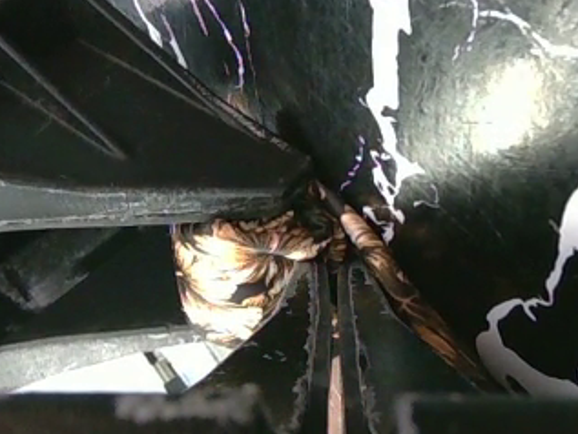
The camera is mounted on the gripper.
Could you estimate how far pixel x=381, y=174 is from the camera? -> Roughly 4.8 inches.
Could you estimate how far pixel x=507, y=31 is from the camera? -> Roughly 3.0 inches.
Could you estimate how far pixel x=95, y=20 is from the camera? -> Roughly 5.9 inches.
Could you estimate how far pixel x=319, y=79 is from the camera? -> Roughly 4.8 inches.
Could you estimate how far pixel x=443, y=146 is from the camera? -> Roughly 3.9 inches.
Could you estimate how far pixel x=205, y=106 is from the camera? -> Roughly 5.8 inches.
